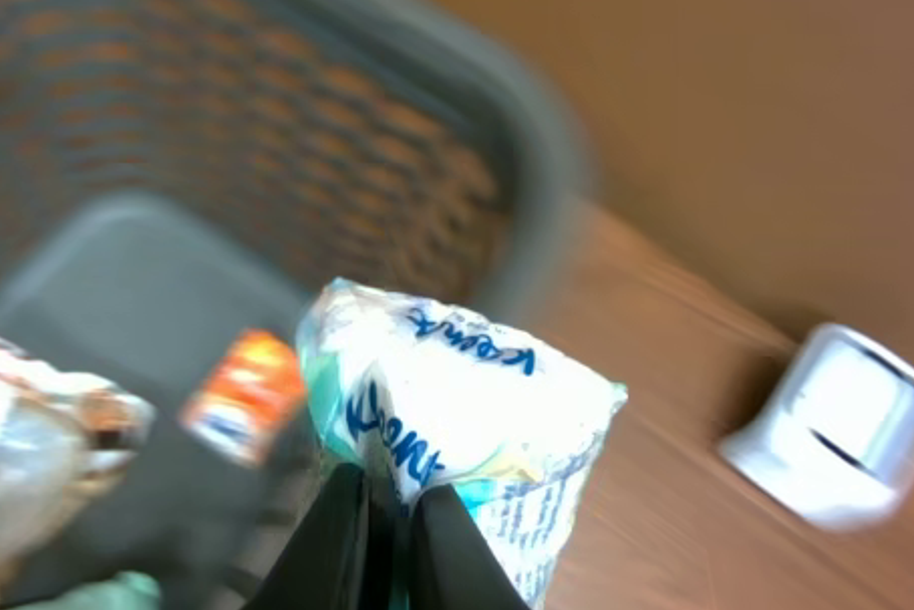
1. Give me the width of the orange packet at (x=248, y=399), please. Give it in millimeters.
77
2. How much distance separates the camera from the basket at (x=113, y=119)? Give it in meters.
0.415
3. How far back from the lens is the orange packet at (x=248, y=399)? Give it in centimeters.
40.9
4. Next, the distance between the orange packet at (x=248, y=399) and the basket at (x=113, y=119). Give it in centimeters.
19.7
